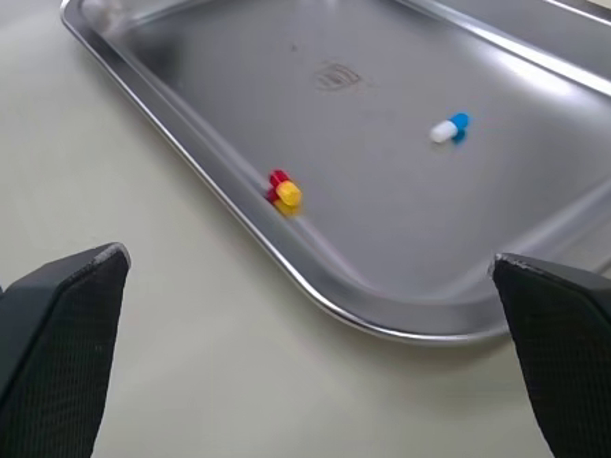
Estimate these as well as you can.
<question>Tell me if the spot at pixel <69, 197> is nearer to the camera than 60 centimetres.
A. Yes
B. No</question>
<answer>A. Yes</answer>
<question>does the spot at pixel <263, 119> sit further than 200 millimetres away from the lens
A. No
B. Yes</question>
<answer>B. Yes</answer>
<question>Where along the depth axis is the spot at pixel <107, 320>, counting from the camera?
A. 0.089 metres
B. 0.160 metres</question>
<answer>A. 0.089 metres</answer>
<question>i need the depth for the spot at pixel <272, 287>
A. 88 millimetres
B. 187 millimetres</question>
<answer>B. 187 millimetres</answer>
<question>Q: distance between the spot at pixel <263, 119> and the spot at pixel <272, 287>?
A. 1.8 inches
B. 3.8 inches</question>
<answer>B. 3.8 inches</answer>
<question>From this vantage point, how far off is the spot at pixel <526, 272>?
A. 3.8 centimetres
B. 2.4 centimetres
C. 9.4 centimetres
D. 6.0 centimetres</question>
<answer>C. 9.4 centimetres</answer>
